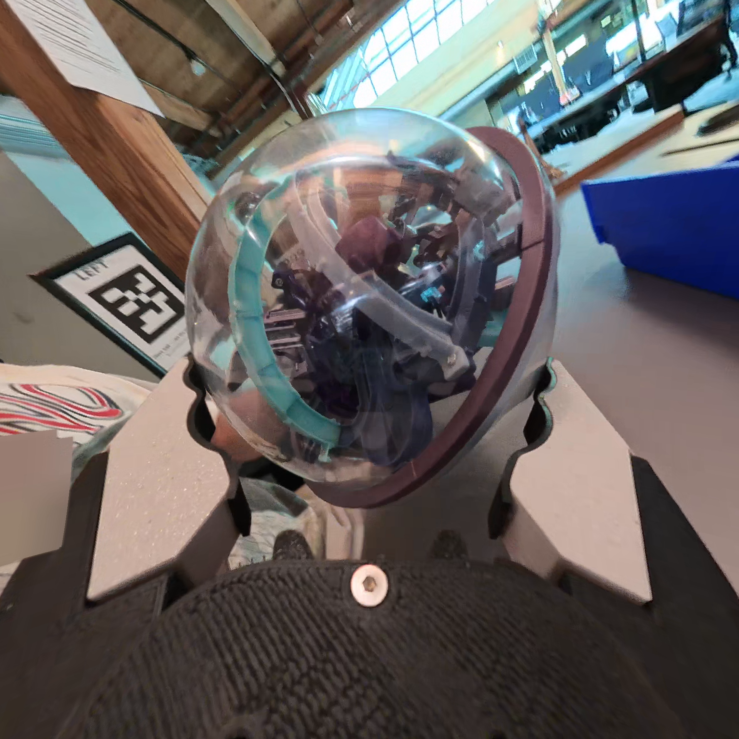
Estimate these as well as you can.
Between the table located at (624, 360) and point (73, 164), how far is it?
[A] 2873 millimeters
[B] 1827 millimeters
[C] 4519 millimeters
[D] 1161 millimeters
C
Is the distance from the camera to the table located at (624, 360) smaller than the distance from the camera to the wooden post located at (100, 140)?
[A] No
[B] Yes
B
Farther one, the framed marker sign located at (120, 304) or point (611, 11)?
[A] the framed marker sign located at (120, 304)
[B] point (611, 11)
B
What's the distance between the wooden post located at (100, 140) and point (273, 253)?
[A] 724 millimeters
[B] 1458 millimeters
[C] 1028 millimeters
C
